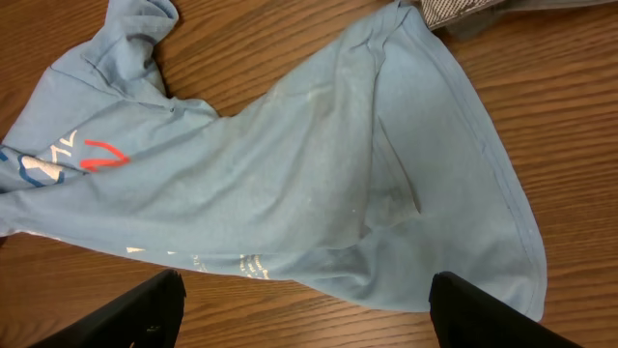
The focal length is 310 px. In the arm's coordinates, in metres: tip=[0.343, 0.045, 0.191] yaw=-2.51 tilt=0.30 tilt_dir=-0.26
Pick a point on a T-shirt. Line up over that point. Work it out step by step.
T-shirt: at (319, 164)
Where the gripper would land: (349, 169)
Gap right in the picture ≈ -0.028 m
Gap up in the picture ≈ 0.003 m
Picture right, in the arm's axes = (cos(yaw), sin(yaw)) = (cos(-2.51), sin(-2.51)) = (-0.807, -0.590)
Picture up, in the arm's axes = (-sin(yaw), cos(yaw)) = (0.590, -0.807)
Move = gap right × picture right + gap up × picture up = -0.028 × (-0.807, -0.590) + 0.003 × (0.590, -0.807) = (0.024, 0.014) m
Goal = tip + move = (0.343, 0.045) + (0.024, 0.014) = (0.367, 0.059) m
Length of the move = √(0.024² + 0.014²) = 0.028 m
Lined up before the move (within 0.02 m)? 0.028 ≥ 0.02, so no
